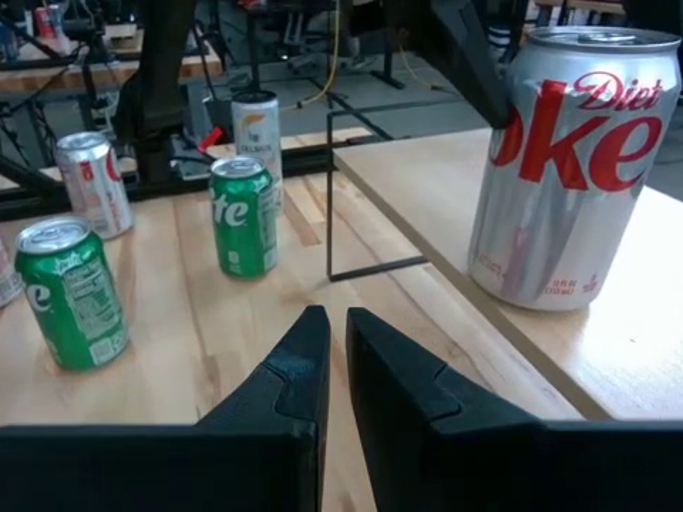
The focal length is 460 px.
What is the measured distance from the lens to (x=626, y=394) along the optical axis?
19.6cm

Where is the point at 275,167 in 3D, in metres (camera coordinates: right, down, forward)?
(-0.085, -0.113, 0.584)

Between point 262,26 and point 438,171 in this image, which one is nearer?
point 438,171

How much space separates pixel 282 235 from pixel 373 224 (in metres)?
0.12

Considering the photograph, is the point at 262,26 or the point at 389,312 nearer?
the point at 389,312

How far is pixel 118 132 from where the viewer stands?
0.62 meters

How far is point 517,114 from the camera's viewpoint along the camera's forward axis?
0.20 metres

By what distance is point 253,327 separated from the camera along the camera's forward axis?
436mm

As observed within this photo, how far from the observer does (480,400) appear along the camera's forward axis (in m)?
0.07

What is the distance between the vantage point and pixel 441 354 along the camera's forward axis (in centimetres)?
41.4

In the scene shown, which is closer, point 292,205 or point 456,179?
point 456,179

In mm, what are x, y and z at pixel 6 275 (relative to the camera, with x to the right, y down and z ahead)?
(-341, 20, 442)

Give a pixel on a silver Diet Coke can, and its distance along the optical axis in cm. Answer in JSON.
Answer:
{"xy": [568, 162], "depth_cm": 19.6}

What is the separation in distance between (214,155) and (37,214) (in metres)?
0.27

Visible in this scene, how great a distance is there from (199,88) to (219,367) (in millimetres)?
1636

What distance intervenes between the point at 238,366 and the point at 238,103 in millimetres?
311

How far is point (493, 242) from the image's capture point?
0.775 feet

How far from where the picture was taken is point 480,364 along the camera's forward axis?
1.332 ft
